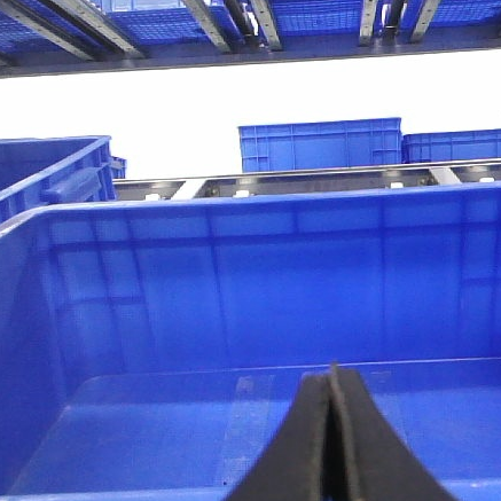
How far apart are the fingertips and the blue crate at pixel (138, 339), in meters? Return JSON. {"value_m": 0.416}
